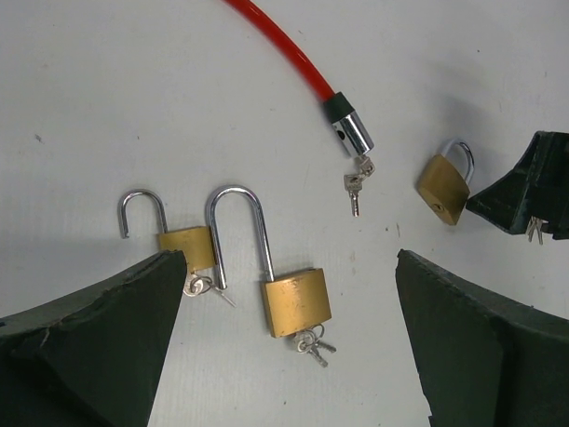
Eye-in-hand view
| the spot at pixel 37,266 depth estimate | 22.8 centimetres |
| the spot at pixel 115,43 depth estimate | 26.0 centimetres |
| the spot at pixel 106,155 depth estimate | 25.2 centimetres |
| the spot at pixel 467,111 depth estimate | 45.8 centimetres |
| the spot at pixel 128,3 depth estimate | 26.7 centimetres |
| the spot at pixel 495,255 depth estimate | 46.3 centimetres |
